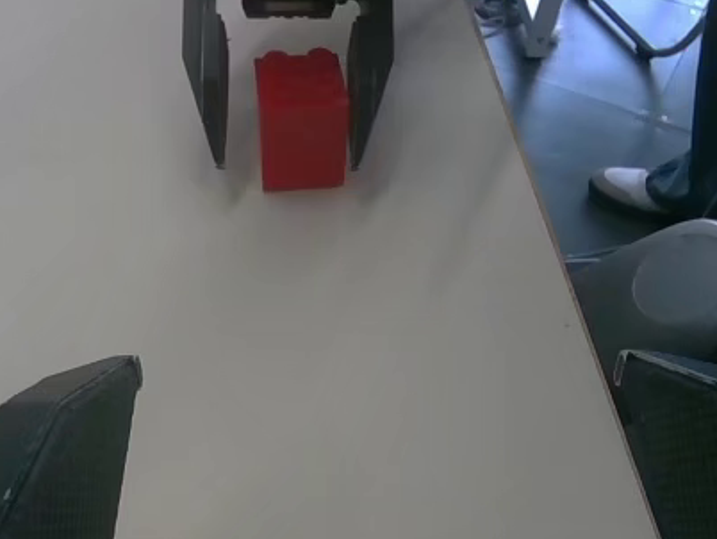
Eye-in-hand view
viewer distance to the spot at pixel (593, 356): 255 mm
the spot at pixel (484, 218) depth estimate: 288 mm
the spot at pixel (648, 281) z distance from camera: 423 mm
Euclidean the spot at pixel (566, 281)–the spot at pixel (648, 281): 168 mm
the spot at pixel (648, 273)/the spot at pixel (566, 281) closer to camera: The spot at pixel (566, 281)
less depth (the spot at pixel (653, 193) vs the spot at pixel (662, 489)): The spot at pixel (662, 489)
